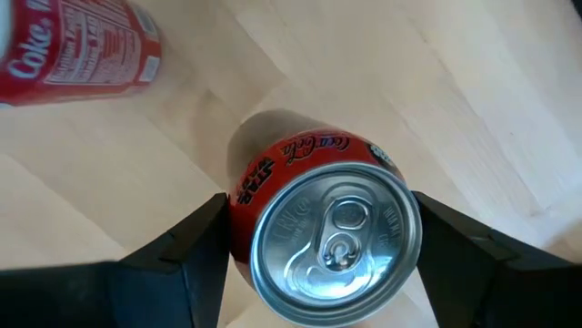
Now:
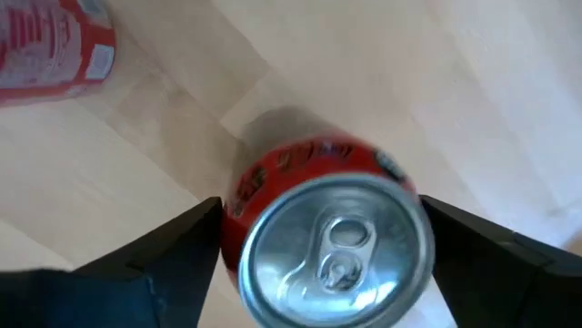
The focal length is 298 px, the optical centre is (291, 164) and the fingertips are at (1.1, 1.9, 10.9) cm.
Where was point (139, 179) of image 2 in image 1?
[172, 167]
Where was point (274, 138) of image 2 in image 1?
[284, 135]
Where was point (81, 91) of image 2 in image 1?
[134, 91]
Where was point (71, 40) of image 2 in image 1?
[134, 52]
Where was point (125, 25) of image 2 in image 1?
[169, 41]
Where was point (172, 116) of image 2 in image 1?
[202, 115]
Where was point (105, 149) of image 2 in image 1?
[146, 141]
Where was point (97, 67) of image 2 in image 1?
[147, 73]
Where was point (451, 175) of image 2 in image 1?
[439, 175]
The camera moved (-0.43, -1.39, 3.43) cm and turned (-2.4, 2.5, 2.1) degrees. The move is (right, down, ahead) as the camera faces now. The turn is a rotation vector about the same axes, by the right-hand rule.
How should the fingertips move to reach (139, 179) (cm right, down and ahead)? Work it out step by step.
Match in image 1: (172, 167)
Lens distortion: small
With the camera's turn undone = (172, 167) rotated by (2.4, -2.5, -2.1) degrees = (157, 159)
Parallax in y = 159 − 179 = -20 px
Pixels from centre = 159 − 164 = -5 px
Depth = (focal length × move down − pixels from centre × move ahead) / parallax = (298 × (-1.39) − (-5) × 3.43) / (-20) = (-414.22 − (-17.15)) / (-20) = -397.07 / (-20) = 19.9 cm
Right of the camera = (x − centre x) × depth / focal length = (139 − 291) × 19.9 / 298 = -10.2 cm
Down from the camera = (y − centre y) × depth / focal length = (179 − 164) × 19.9 / 298 = 1.0 cm
From the fingertips = (right, down, depth) − fingertips = (-10.2, 1.0, 19.9) − (1.1, 1.9, 10.9) = (-11.3, -0.9, 9.0) cm
Would closing now pinch that exact spot? no
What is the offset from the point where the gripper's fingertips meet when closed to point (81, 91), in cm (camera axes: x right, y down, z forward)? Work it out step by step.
Match in image 1: (134, 91)
Lens distortion: small
With the camera's turn undone = (134, 91) rotated by (2.4, -2.5, -2.1) degrees = (112, 82)
Parallax in x = 112 − 81 = 31 px
Pixels from centre = 112 − 291 = -179 px
Depth = (focal length × move right − pixels from centre × move ahead) / parallax = (298 × (-0.43) − (-179) × 3.43) / 31 = (-128.14 − (-613.97)) / 31 = 485.83 / 31 = 15.7 cm
Right of the camera = (x − centre x) × depth / focal length = (81 − 291) × 15.7 / 298 = -11.1 cm
Down from the camera = (y − centre y) × depth / focal length = (91 − 164) × 15.7 / 298 = -3.8 cm
From the fingertips = (right, down, depth) − fingertips = (-11.1, -3.8, 15.7) − (1.1, 1.9, 10.9) = (-12.2, -5.7, 4.8) cm
Would closing now pinch that exact spot? no
